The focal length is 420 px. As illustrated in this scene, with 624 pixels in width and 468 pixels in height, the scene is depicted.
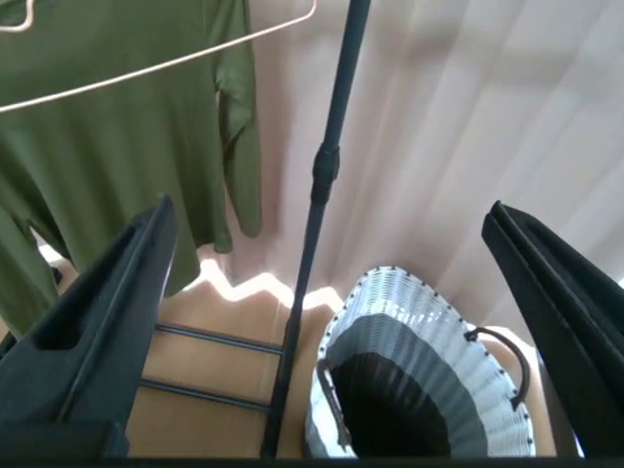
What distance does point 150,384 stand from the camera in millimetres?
1092

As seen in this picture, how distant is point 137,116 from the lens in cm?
62.1

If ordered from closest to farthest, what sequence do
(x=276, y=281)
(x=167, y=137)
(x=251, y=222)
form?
(x=167, y=137)
(x=251, y=222)
(x=276, y=281)

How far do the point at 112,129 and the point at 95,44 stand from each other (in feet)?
0.417

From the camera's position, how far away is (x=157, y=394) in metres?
1.086

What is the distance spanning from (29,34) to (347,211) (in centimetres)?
74.2

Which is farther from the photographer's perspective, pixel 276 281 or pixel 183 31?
pixel 276 281

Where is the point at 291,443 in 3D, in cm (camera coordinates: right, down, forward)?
(-5.3, 53.8, 107.4)

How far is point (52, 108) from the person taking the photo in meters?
0.527

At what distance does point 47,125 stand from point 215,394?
80.6 cm

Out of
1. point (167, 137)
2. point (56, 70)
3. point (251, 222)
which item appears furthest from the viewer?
point (251, 222)

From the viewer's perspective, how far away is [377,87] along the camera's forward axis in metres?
0.766

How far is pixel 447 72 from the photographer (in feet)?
2.412

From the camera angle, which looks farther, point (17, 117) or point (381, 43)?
point (381, 43)

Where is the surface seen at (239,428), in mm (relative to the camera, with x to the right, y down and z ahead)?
(-187, 500, 1074)

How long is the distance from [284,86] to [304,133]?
11.8cm

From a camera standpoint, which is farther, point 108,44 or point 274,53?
point 274,53

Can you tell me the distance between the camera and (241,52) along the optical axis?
26.01 inches

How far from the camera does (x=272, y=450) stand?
104.1 cm

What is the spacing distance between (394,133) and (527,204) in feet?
1.109

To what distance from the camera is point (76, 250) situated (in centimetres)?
68.3

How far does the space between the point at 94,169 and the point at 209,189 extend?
0.233 m

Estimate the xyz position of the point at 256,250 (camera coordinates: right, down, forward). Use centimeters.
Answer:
(-16.3, 4.8, 122.7)
